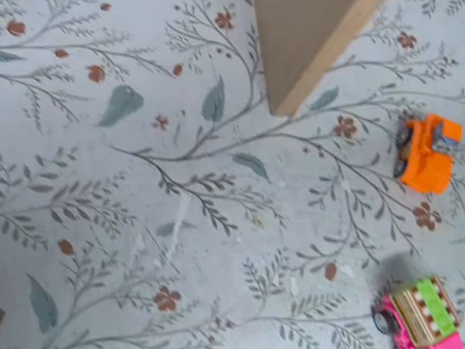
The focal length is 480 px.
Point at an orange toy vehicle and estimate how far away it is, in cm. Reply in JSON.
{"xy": [430, 136], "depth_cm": 30.0}
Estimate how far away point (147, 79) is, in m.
0.301
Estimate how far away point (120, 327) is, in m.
0.258
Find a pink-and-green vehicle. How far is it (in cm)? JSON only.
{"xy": [416, 315], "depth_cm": 25.7}
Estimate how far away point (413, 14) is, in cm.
35.6
